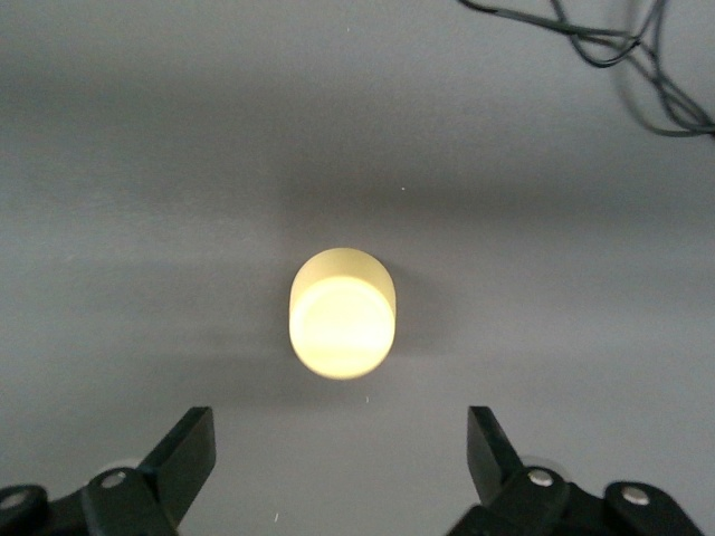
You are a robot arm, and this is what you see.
Judge whether the spot at pixel x=370, y=255 lies more than 0.14 metres away from the camera. Yes or no?
=> yes
depth from camera for the spot at pixel x=546, y=143
[m] A rough figure will do. Number only.
=> 0.31
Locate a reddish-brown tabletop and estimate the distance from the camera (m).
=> no reddish-brown tabletop in this image
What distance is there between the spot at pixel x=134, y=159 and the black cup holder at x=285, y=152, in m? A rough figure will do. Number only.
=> not in the image
